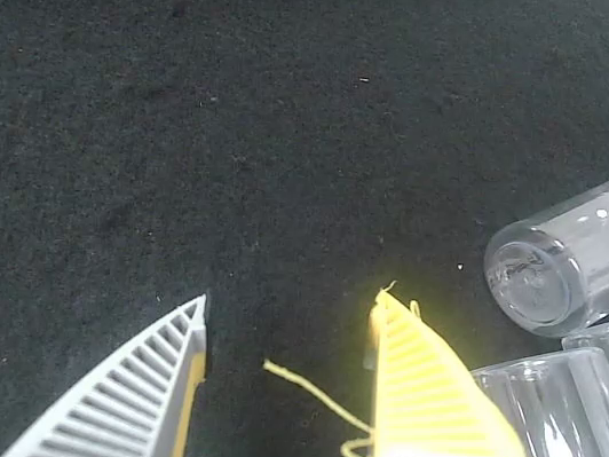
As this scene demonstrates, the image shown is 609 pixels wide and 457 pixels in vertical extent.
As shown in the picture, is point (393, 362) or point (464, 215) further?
point (464, 215)

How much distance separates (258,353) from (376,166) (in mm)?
93

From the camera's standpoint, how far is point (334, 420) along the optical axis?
16.9 cm

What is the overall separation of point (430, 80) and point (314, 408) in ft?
0.521

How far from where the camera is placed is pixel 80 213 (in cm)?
17.7

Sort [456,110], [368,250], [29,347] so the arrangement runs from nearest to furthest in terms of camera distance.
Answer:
[29,347] < [368,250] < [456,110]

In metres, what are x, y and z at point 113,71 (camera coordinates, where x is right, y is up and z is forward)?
(-0.077, 0.063, 0.206)

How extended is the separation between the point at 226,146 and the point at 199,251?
1.83 inches

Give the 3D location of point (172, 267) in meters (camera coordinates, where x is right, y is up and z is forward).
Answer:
(-0.046, -0.014, 0.178)

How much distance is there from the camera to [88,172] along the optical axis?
7.28 inches

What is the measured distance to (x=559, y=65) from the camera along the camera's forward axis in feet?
0.891

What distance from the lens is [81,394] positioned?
0.096 metres

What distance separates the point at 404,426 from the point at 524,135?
18.9 centimetres

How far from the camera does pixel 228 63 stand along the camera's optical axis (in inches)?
8.77

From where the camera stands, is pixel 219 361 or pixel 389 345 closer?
pixel 389 345

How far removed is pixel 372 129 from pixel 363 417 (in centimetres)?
11.8

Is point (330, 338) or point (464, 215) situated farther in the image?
point (464, 215)

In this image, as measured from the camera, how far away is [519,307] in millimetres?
193

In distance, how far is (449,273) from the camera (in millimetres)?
204

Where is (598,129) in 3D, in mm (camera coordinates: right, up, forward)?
(139, 47, 258)

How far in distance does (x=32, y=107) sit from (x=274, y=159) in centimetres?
9.3

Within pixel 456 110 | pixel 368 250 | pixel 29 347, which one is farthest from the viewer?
pixel 456 110

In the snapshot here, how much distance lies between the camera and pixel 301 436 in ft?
0.540
